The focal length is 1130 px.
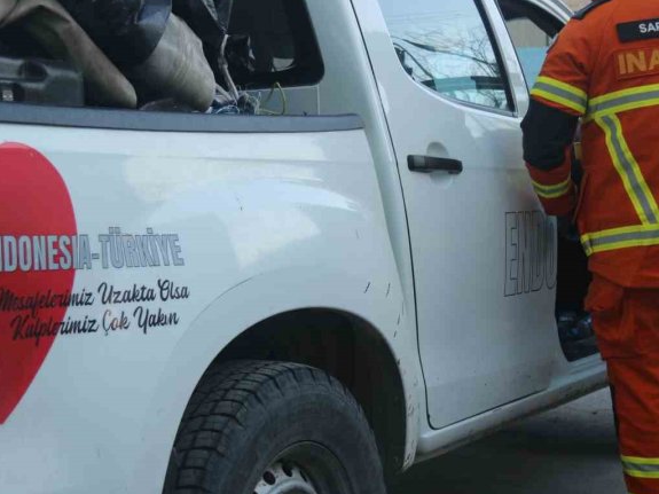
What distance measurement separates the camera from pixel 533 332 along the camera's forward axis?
3683 millimetres

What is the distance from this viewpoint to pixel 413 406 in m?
3.01

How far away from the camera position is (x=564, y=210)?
3525 mm

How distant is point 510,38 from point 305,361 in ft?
5.31

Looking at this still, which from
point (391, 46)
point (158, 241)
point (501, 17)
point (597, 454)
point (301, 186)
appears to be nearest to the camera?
point (158, 241)

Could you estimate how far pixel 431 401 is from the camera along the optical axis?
3138 mm

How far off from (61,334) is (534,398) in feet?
7.02

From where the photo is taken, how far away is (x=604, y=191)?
3340mm

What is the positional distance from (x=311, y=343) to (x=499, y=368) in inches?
30.8

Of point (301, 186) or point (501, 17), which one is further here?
point (501, 17)

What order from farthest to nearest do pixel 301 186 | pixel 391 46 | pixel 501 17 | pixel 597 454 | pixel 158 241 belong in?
pixel 597 454, pixel 501 17, pixel 391 46, pixel 301 186, pixel 158 241

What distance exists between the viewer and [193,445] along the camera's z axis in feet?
7.44

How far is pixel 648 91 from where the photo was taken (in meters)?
3.26

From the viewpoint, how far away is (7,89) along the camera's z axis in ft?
6.76

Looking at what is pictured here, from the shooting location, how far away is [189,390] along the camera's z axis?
2.19 m

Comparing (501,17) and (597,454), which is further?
(597,454)

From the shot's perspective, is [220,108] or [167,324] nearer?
[167,324]

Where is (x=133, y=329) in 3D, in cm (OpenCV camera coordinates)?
(-36, 15, 205)

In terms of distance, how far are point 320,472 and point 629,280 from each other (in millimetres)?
1169

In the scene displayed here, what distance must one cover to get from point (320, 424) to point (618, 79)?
1.44m

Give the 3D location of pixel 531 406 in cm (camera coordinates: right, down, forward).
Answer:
(66, 52, 371)

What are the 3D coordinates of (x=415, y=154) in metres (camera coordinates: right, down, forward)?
(0.24, -0.26, 3.15)

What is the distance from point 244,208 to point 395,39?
1129mm
